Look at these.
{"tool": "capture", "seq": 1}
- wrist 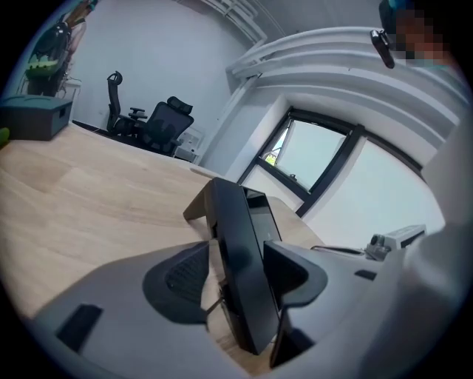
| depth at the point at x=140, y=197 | 14.5 cm |
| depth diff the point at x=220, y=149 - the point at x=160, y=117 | 66.7 cm |
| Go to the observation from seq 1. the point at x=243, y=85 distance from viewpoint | 133.1 cm |
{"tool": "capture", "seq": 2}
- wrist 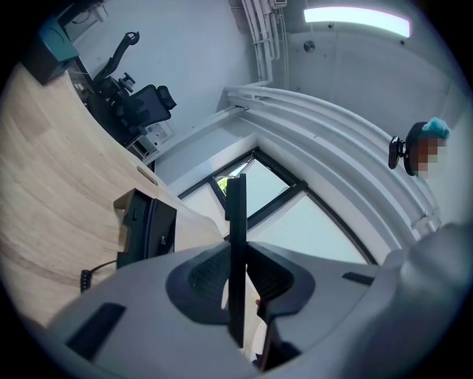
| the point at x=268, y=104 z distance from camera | 116.4 cm |
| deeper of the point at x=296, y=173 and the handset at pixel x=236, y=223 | the point at x=296, y=173 |
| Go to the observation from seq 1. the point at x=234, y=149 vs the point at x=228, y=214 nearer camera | the point at x=228, y=214 |
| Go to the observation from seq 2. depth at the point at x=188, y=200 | 151.1 cm |
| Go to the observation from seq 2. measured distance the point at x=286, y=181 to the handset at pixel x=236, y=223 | 130.2 cm |
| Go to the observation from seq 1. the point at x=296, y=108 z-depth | 116.9 cm |
